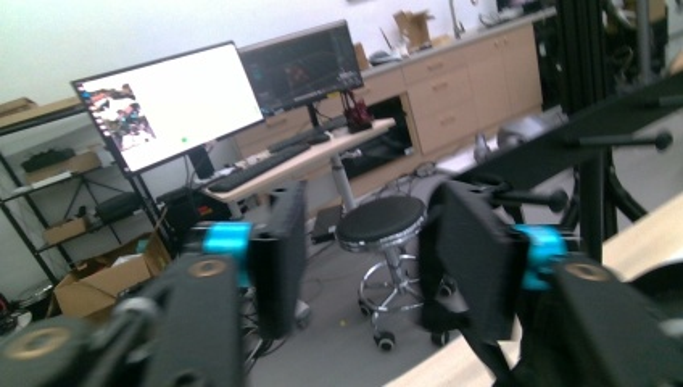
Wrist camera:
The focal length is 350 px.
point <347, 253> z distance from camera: 6.2 ft
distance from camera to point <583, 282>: 0.2 ft
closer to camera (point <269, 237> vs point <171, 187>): point <269, 237>
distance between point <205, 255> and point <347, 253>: 6.1 ft
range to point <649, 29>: 8.7 ft
